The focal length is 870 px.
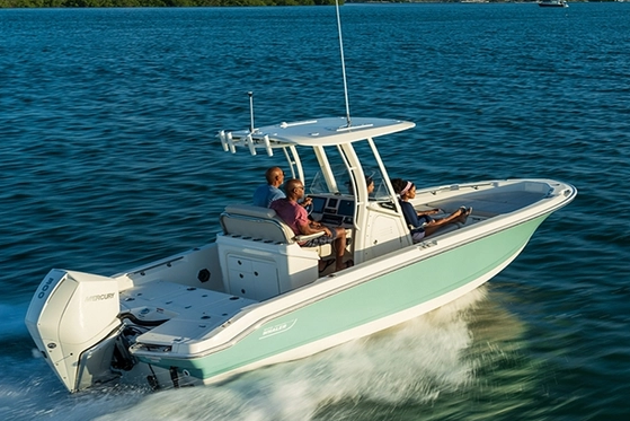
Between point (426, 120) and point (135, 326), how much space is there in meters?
15.4

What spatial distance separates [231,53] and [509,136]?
92.5ft

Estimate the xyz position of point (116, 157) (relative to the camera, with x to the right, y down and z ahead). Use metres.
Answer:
(-4.15, -1.11, 18.39)

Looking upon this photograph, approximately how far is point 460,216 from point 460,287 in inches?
36.7

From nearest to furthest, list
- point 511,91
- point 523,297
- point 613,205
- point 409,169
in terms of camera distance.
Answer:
point 523,297 < point 613,205 < point 409,169 < point 511,91

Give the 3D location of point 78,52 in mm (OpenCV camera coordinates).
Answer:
(-12445, -8303, 46200)

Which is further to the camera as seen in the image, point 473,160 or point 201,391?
point 473,160

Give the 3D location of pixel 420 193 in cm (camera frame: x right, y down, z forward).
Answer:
(140, -22, 1154)

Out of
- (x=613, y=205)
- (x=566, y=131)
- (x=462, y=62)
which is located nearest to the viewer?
(x=613, y=205)

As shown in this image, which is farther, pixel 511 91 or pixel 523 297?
pixel 511 91

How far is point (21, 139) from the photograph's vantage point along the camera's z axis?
2069 centimetres

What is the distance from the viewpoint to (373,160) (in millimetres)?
17793

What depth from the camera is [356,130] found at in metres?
9.17

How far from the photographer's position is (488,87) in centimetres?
2889

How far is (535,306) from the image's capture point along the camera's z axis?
1019 centimetres

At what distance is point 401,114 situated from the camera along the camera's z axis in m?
23.5

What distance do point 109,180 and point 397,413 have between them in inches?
397

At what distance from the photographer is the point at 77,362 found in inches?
298

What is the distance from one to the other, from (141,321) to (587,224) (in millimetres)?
7453

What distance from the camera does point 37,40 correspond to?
58111 millimetres

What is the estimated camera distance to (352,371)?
8.47 metres

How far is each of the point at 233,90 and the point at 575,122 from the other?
12.4m

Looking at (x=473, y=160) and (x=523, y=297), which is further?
(x=473, y=160)
